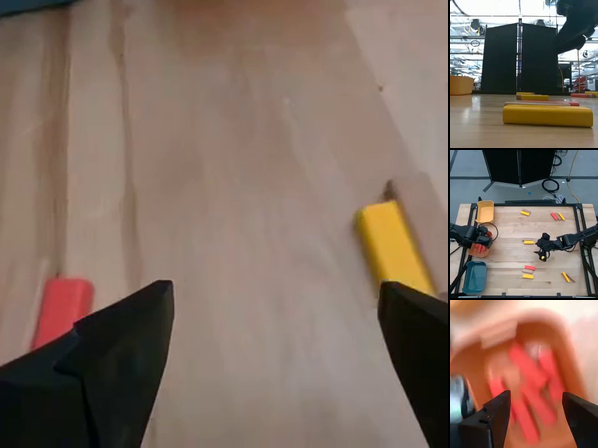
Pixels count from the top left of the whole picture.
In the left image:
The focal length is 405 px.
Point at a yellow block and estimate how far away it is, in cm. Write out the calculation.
Position in the image: (393, 244)
Edge pixels: (367, 262), (416, 243)
Size in the image = √((416 − 367)² + (262 − 243)²) = 53 px
Actual size ≈ 3.0 cm
Distance from the camera = focal length × actual size / size in the image = 405 × 3.0 / 53 = 22.9 cm
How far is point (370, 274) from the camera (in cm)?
23.5
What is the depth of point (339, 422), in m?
0.20
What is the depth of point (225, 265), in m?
0.24
